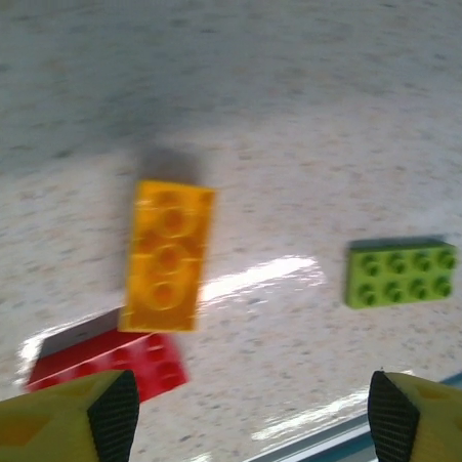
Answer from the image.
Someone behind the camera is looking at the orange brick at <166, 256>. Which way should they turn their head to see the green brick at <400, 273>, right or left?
right
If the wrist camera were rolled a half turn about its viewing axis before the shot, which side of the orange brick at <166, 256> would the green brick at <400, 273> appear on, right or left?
left
